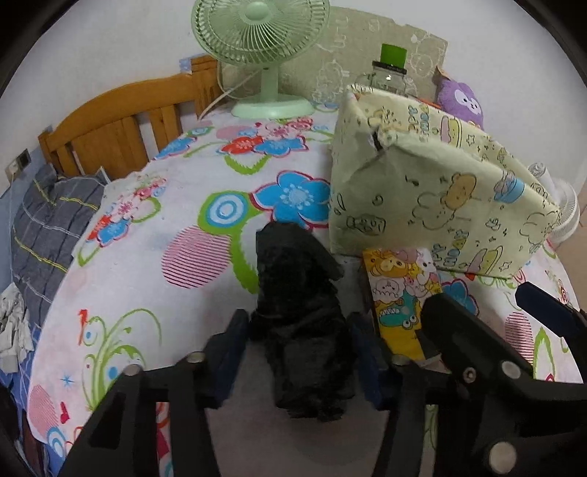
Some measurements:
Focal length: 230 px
Operator: Need depth of the flowered tablecloth located at x=183, y=228 from the camera. Answer in a sentence.
Robot: The flowered tablecloth located at x=183, y=228 is at a depth of 17.3 centimetres.
Operator: How far away does the spot at x=208, y=160 sit from the point where this was shot? Answer in a sentence.
Robot: The z-distance from the camera to the spot at x=208, y=160 is 24.6 centimetres.
Operator: Can you tell how far the cartoon-printed tissue pack located at x=400, y=294 is from the camera? Answer in a sentence.
Robot: The camera's distance to the cartoon-printed tissue pack located at x=400, y=294 comes out to 11.5 centimetres.
Operator: camera distance: the spot at x=179, y=112 less than the spot at x=362, y=73? Reply YES or NO.
Robot: NO.
Operator: The spot at x=310, y=181 and the spot at x=372, y=342: distance? Answer in a sentence.
Robot: The spot at x=310, y=181 and the spot at x=372, y=342 sit about 17.4 centimetres from each other.
Operator: Quick check: how far is the spot at x=306, y=310 from the flowered tablecloth located at x=183, y=228? Answer in a sentence.
Robot: The real-world distance between the spot at x=306, y=310 and the flowered tablecloth located at x=183, y=228 is approximately 13.0 centimetres.
